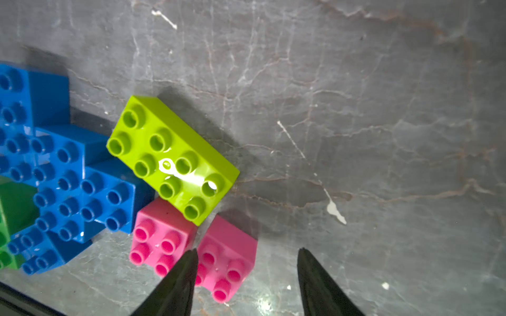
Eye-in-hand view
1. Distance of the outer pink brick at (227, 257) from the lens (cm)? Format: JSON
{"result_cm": 9.8}
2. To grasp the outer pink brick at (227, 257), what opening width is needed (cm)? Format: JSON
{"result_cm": 3.1}
